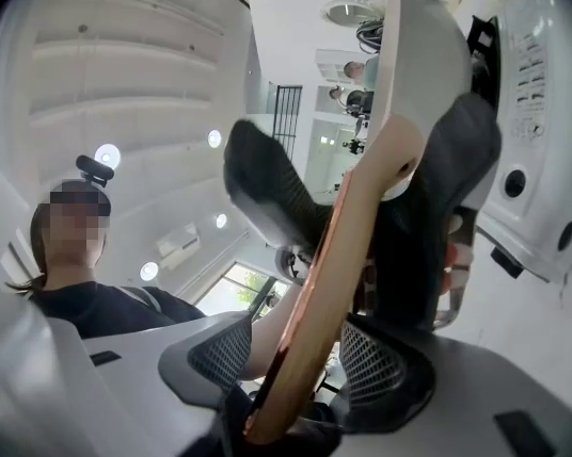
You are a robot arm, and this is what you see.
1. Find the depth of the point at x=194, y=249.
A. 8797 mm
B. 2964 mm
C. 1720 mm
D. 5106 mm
D
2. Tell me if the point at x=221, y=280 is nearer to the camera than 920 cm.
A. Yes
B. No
A
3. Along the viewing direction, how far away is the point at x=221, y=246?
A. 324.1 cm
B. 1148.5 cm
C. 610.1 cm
C
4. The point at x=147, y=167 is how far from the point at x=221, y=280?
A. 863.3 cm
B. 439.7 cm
B
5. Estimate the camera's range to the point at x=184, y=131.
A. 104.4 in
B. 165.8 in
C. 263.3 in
B
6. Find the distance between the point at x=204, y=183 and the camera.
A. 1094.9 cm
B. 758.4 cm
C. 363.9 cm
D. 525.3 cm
D
